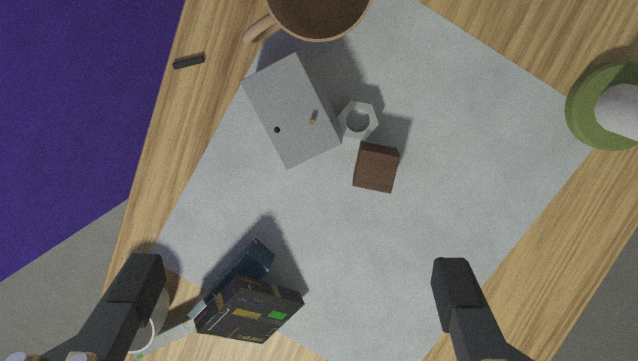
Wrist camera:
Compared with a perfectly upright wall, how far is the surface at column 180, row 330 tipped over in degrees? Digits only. 90
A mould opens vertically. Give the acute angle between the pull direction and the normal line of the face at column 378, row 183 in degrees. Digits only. 0
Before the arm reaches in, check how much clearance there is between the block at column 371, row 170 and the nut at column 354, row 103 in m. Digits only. 0.005
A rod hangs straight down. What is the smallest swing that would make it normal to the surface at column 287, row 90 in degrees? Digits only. 0
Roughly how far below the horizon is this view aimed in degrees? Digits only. 74
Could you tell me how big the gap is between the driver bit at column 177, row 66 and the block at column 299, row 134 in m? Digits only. 0.055
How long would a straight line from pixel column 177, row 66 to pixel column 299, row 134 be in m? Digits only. 0.163
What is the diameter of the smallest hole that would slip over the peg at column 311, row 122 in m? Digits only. 0.005
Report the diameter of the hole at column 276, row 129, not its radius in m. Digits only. 0.006
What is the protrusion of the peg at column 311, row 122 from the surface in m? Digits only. 0.009
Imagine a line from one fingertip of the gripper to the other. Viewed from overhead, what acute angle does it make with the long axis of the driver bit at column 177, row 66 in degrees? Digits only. 13
